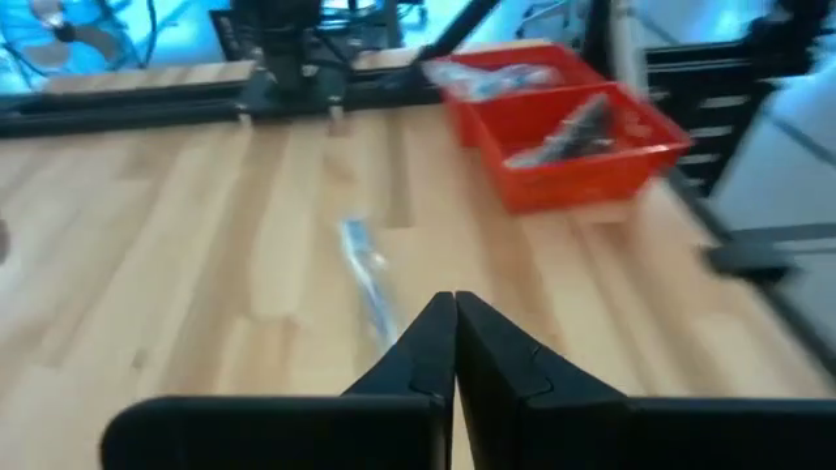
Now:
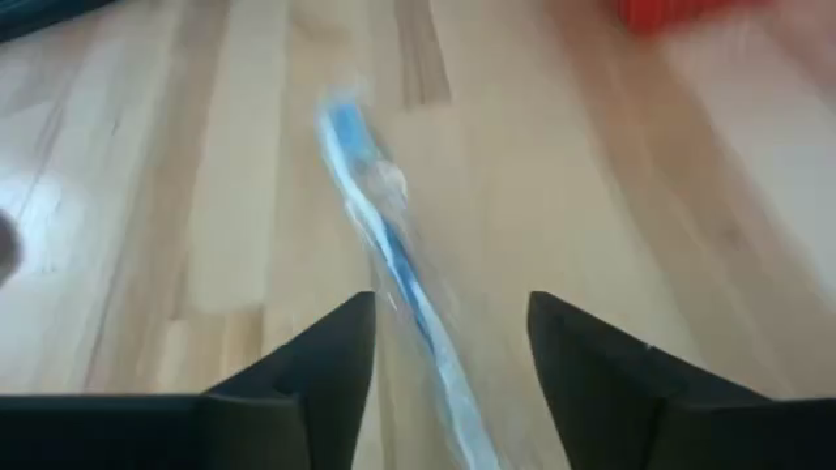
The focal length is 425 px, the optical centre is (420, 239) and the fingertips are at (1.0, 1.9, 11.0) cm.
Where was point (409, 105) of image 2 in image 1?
[391, 227]
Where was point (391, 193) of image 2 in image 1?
[378, 269]
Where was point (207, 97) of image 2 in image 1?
[266, 197]
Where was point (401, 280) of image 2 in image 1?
[378, 308]
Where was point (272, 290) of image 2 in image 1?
[302, 308]
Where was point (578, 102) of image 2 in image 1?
[477, 241]
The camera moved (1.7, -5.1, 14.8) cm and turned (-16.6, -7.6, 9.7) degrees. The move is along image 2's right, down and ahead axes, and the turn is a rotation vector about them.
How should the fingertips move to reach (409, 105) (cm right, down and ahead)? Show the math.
Match in image 1: (391, 227)
Lens distortion: small
Corrected for the turn = (391, 227) rotated by (16.6, 7.6, -9.7) degrees = (435, 100)
Parallax in x = 435 − 409 = 26 px
Pixels from centre = 435 − 420 = 15 px
Depth = (focal length × move right − pixels from centre × move ahead) ÷ parallax = (425 × 1.7 − 15 × 14.8) ÷ 26 = (722.5 − 222) ÷ 26 = 500.5 ÷ 26 = 19.2 cm
Right of the camera = (x − centre x) × depth ÷ focal length = (409 − 420) × 19.2 ÷ 425 = -0.5 cm
Down from the camera = (y − centre y) × depth ÷ focal length = (105 − 239) × 19.2 ÷ 425 = -6.1 cm
Offset = (right, down, depth) − fingertips = (-0.5, -6.1, 19.2) − (1.0, 1.9, 11.0) = (-1.5, -8.0, 8.2) cm
Is that point where the fingertips would close? no
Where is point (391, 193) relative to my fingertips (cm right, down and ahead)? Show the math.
Match in image 1: (378, 269)
Lens distortion: small
Corrected for the turn = (378, 269) rotated by (16.6, 7.6, -9.7) degrees = (429, 147)
Parallax in y = 147 − 193 = -46 px
Pixels from centre = 147 − 239 = -92 px
Depth = (focal length × move down − pixels from centre × move ahead) ÷ parallax = (425 × (-5.1) − (-92) × 14.8) ÷ (-46) = (-2167.5 − (-1361.6)) ÷ (-46) = -805.9 ÷ (-46) = 17.5 cm
Right of the camera = (x − centre x) × depth ÷ focal length = (391 − 420) × 17.5 ÷ 425 = -1.2 cm
Down from the camera = (y − centre y) × depth ÷ focal length = (193 − 239) × 17.5 ÷ 425 = -1.9 cm
Offset = (right, down, depth) − fingertips = (-1.2, -1.9, 17.5) − (1.0, 1.9, 11.0) = (-2.2, -3.8, 6.5) cm
Is that point where the fingertips would close? no
